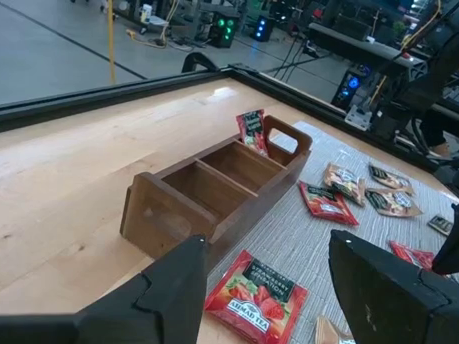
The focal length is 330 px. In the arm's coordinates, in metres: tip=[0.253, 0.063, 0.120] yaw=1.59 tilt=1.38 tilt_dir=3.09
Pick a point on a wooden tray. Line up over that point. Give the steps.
Wooden tray: pixel (213, 190)
Going straight down, the gripper lands: below the image
Gap right in the image ≈ 0.000 m
Gap up in the image ≈ 0.171 m
Image right, in the arm's axes = (cos(yaw), sin(yaw)) = (cos(1.59), sin(1.59)) = (-0.019, 1.000)
Image up, in the arm's axes = (-sin(yaw), cos(yaw)) = (-1.000, -0.019)
Move = gap right * image right + gap up * image up = 0.000 * (-0.019, 1.000) + 0.171 * (-1.000, -0.019) = (-0.171, -0.003) m
New position = tip + move = (0.253, 0.063) + (-0.171, -0.003) = (0.082, 0.060) m
Distance to move = sqrt((-0.171)^2 + (-0.003)^2) = 0.171 m
Lined up already (within 0.02 m)? 0.171 >= 0.02, so no
